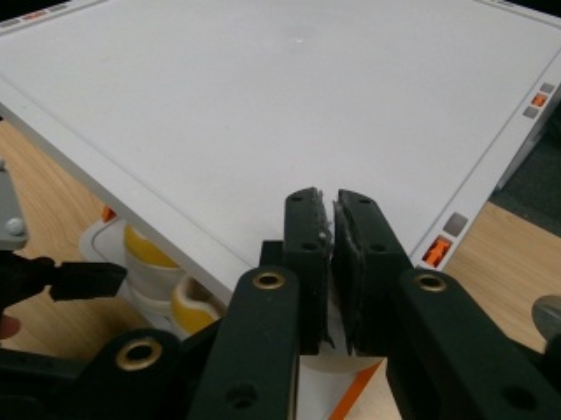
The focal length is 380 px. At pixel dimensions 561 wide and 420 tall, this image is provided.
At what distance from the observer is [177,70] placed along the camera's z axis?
0.591ft

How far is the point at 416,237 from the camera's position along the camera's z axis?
116mm

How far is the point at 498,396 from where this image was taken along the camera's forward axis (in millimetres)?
45

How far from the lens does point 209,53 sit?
19.2 cm

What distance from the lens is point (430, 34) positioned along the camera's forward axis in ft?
0.699

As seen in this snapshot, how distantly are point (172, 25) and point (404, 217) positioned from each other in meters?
0.170

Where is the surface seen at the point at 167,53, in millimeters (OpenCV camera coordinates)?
(-56, -78, 190)

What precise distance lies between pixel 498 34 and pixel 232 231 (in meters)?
0.204

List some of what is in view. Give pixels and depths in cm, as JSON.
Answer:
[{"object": "lid", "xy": [276, 112], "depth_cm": 16.0}]

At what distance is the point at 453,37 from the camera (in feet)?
0.690

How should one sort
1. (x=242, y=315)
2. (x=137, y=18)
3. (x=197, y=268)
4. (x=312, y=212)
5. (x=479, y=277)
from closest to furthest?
(x=242, y=315) → (x=312, y=212) → (x=197, y=268) → (x=137, y=18) → (x=479, y=277)

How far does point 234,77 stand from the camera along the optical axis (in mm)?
178

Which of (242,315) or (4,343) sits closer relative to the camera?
(242,315)

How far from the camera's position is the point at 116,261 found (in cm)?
29.8

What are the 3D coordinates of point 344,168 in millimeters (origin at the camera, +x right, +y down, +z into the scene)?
(23, -15, 137)

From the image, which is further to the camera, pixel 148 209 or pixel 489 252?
pixel 489 252

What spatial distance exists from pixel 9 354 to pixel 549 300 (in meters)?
0.349

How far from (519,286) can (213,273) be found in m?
0.290
